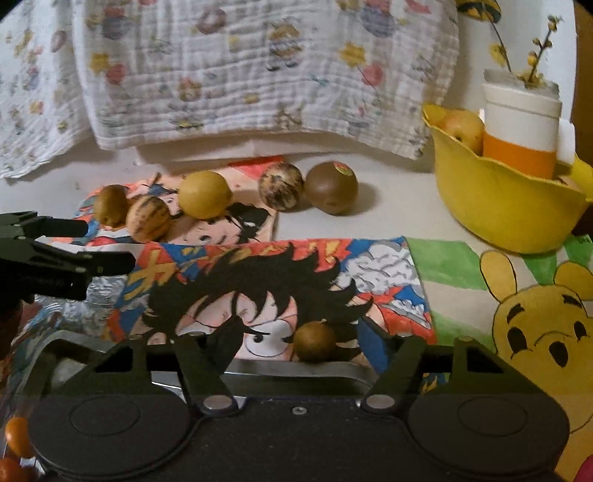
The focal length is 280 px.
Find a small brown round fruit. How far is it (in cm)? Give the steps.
Pixel: (281, 181)
Edges: (281, 163), (281, 211)
Span in pixels = 211 − 163 = 48 px
True span ≈ 5.1 cm
Distance = focal length × true span ÷ span in pixels = 280 × 5.1 ÷ 48 = 29.8 cm
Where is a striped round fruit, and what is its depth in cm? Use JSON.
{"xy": [149, 216], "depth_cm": 25.4}
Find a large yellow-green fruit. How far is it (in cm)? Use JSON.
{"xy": [204, 193], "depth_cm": 27.6}
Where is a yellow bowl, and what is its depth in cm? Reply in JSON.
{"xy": [526, 215], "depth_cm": 16.9}
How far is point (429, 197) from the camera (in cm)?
29.9
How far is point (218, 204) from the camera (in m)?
0.285
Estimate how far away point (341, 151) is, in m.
0.340
